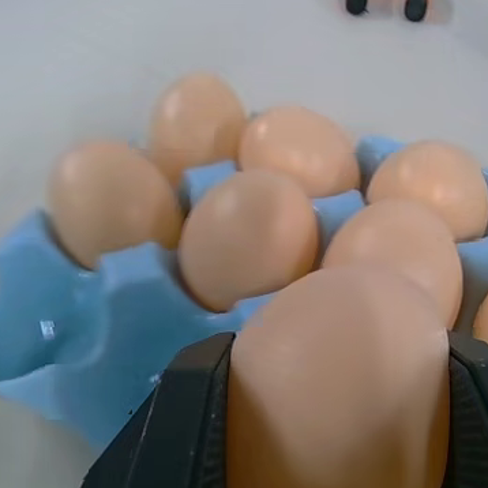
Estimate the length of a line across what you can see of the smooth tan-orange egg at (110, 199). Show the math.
Physical span ≈ 4.0 cm
Endpoints: (51, 215), (169, 185)
Span in pixels = √((169 - 51)² + (215 - 185)²) = 122 px
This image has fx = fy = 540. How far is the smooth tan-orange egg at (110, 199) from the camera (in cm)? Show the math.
Distance from the camera = focal length · physical span / span in pixels = 540 · 4.0 / 122 = 17.7 cm
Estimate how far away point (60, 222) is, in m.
0.170
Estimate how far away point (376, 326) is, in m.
0.082
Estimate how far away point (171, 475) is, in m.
0.061
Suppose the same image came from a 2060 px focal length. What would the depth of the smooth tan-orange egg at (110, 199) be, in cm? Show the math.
Distance from the camera = focal length · physical span / span in pixels = 2060 · 4.0 / 122 = 67.5 cm
